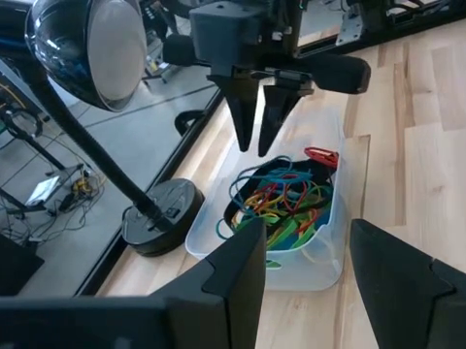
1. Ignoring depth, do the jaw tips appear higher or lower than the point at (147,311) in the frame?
The jaw tips are higher in the frame.
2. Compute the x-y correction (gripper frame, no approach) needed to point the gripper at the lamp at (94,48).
Shift 0.172 metres to the left and 0.068 metres up.
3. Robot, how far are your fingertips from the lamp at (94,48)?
I'd put it at 0.268 metres.
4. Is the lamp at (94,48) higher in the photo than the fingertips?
Yes.
